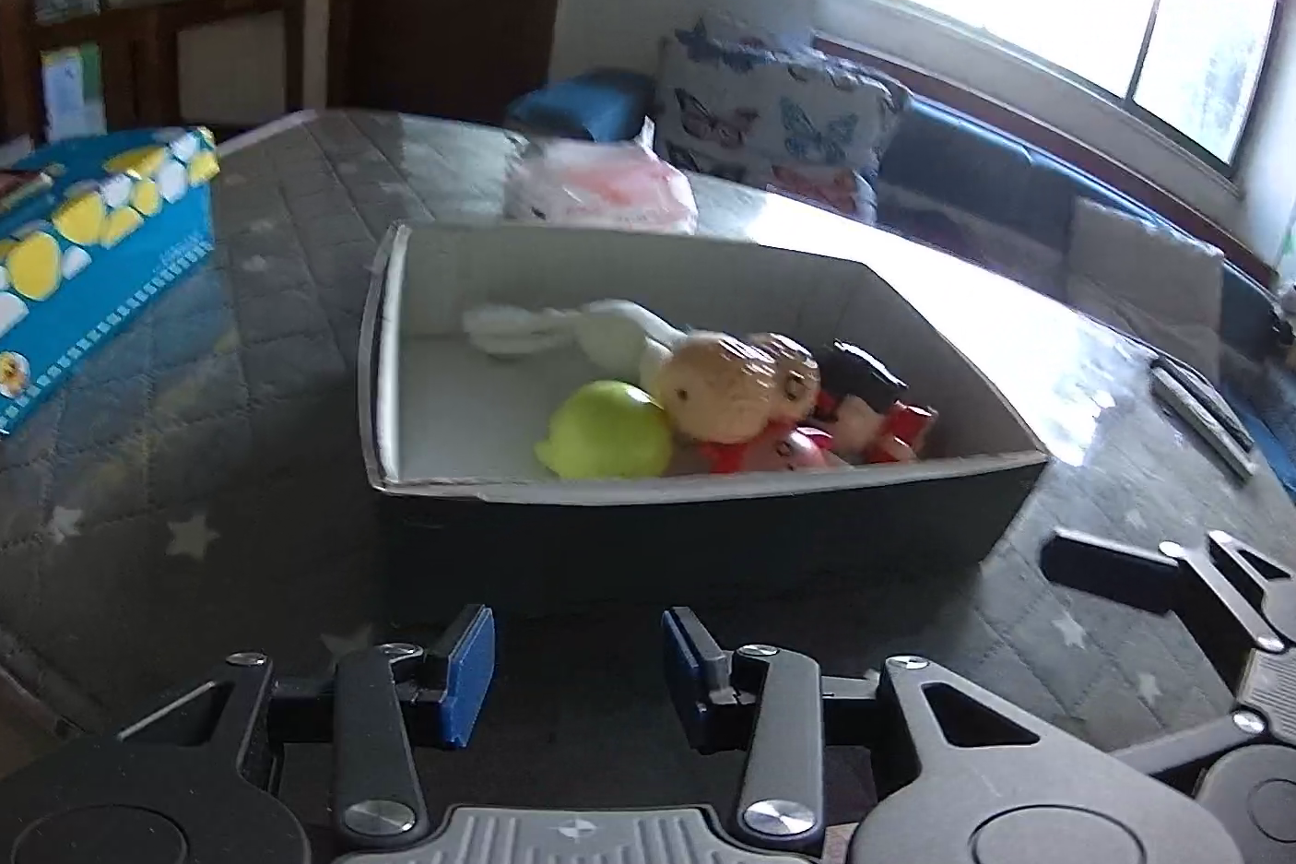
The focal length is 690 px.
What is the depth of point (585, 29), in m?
1.835
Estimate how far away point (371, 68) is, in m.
2.241
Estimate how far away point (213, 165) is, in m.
0.379
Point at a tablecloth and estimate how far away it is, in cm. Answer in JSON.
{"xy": [141, 508], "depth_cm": 25.2}
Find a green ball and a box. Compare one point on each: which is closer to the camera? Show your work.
Green ball: at (607, 430), depth ≈ 26.3 cm
Box: at (695, 536), depth ≈ 22.0 cm
Compare the depths: 22.0 < 26.3
Closer: box
